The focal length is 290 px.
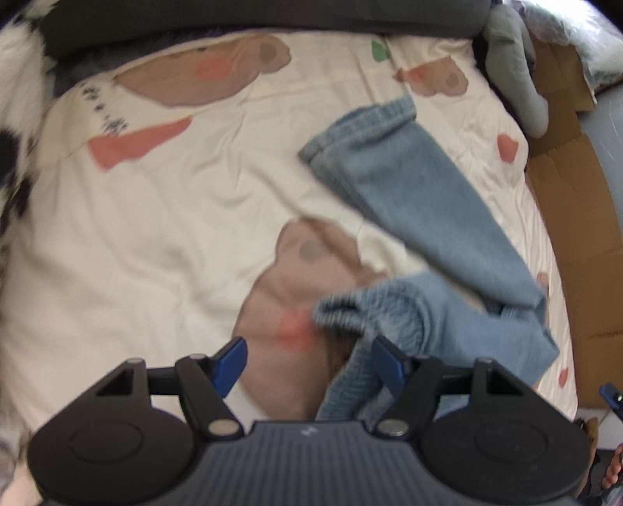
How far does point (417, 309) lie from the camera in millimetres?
198

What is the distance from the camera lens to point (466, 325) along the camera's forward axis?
232 millimetres

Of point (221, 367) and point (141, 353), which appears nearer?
point (221, 367)

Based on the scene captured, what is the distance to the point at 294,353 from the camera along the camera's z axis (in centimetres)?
22.4

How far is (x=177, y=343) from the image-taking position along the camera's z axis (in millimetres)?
188

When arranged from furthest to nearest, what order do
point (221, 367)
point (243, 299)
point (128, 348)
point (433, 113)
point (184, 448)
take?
point (433, 113), point (243, 299), point (128, 348), point (221, 367), point (184, 448)

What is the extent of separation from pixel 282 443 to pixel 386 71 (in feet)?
1.464

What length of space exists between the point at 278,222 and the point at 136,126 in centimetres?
16.0

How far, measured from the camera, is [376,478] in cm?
4.3

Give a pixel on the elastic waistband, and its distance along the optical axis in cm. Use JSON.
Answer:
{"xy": [351, 308], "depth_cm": 20.1}

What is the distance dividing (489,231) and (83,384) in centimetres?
46.4

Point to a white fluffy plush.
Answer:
[12,129]

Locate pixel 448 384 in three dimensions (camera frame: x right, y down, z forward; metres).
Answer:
(0.047, 0.038, 0.083)

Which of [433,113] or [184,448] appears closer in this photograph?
[184,448]

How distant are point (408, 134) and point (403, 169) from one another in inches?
1.60

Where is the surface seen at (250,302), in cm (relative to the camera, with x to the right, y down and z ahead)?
(-4.6, 2.2, 21.7)

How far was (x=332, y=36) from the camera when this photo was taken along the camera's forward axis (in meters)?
0.303

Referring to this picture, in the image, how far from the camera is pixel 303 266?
0.790 feet

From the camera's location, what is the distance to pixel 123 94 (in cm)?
18.8
